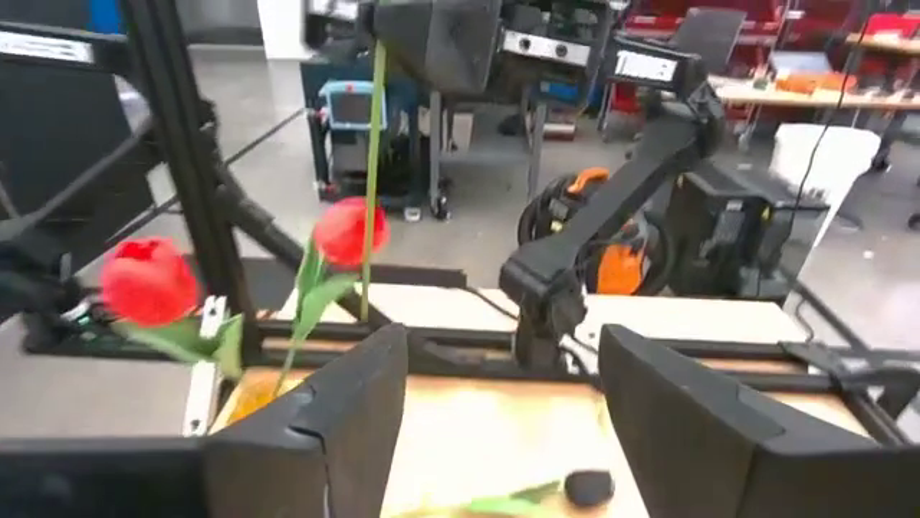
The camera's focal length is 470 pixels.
- Compared with the spot now at the image centre, does the red flower at (148, 279) slip out of the picture earlier or later when the camera turns left? Answer in JSON.
- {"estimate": "later"}
- Which way should the red flower at (148, 279) slide to reach the nearer side edge of the photo, left or right? Answer in JSON.
- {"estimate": "left"}
